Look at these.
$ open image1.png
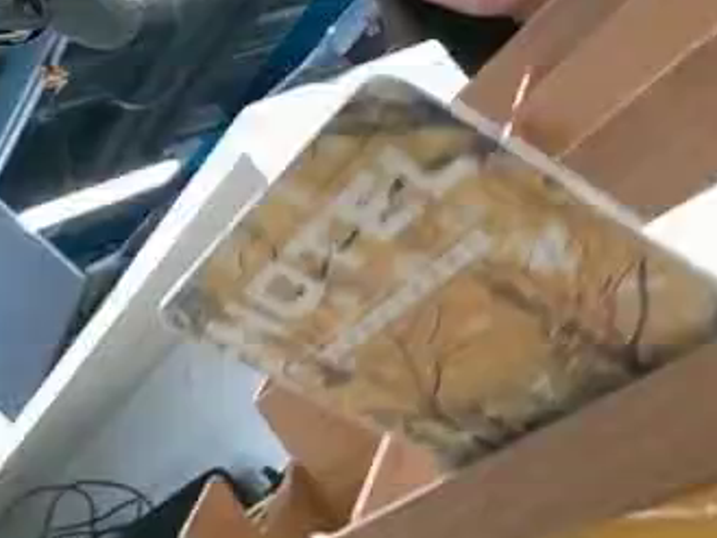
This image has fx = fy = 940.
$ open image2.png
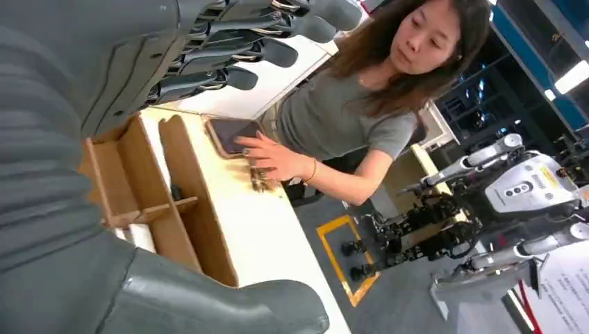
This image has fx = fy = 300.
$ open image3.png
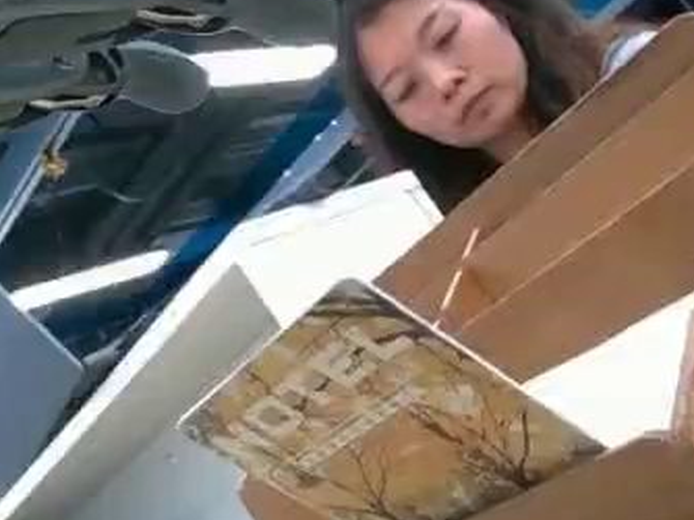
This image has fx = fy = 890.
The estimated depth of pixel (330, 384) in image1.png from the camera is 11 centimetres.
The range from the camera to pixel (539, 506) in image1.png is 11 centimetres.
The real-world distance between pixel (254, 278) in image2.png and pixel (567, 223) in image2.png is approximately 182 centimetres.
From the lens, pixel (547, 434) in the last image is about 12 centimetres away.
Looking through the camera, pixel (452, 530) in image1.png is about 12 centimetres away.
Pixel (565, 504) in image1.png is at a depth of 11 centimetres.
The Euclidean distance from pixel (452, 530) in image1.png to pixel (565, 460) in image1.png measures 2 centimetres.
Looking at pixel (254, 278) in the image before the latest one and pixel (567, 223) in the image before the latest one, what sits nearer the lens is pixel (254, 278) in the image before the latest one.
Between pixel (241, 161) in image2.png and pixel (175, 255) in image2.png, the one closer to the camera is pixel (175, 255) in image2.png.
